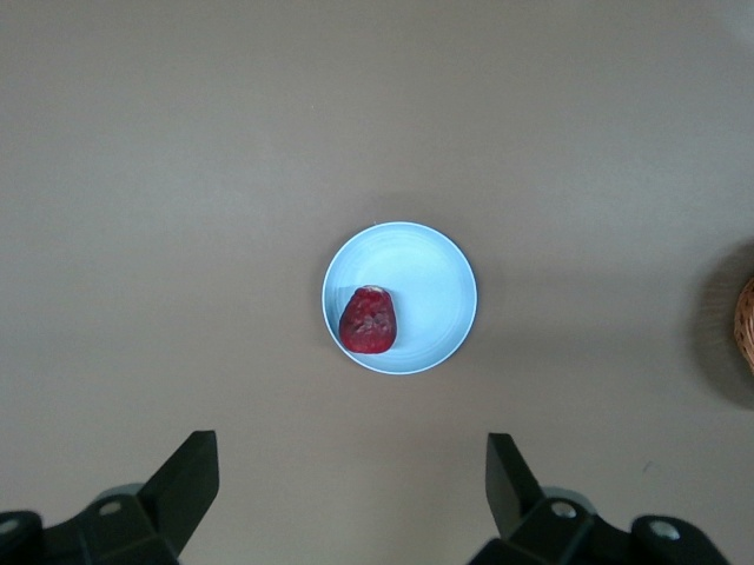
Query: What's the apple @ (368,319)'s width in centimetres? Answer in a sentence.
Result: Side to side, the width of the apple @ (368,319) is about 6.7 centimeters.
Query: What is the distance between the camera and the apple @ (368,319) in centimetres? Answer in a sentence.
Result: The estimated depth of the apple @ (368,319) from the camera is 54.3 centimeters.
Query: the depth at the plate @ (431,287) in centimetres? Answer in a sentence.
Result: The depth of the plate @ (431,287) is 60.3 centimeters.
